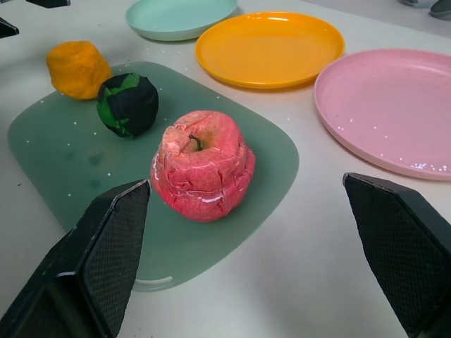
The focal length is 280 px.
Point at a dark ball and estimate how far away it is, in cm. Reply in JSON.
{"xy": [127, 105], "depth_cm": 25.6}
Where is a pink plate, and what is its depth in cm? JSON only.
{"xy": [394, 113], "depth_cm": 28.3}
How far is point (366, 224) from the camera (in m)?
0.09
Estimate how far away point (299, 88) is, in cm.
33.0
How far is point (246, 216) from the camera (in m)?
0.22
